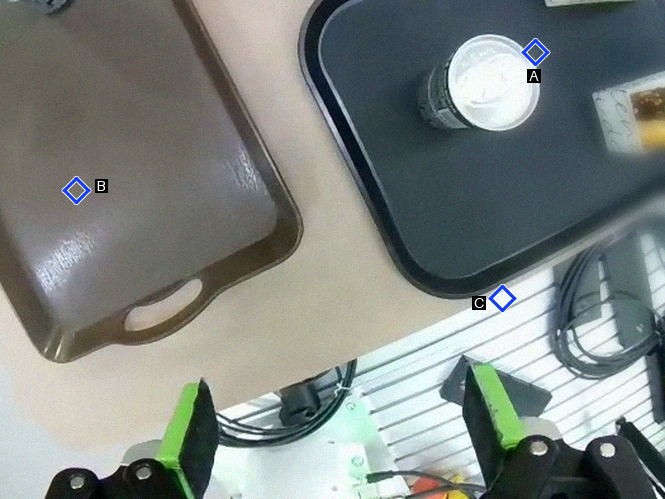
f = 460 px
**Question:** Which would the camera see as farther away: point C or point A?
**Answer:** point C

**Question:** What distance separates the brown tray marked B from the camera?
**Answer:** 35.3 centimetres

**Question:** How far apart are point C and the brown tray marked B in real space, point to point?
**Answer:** 48.0 centimetres

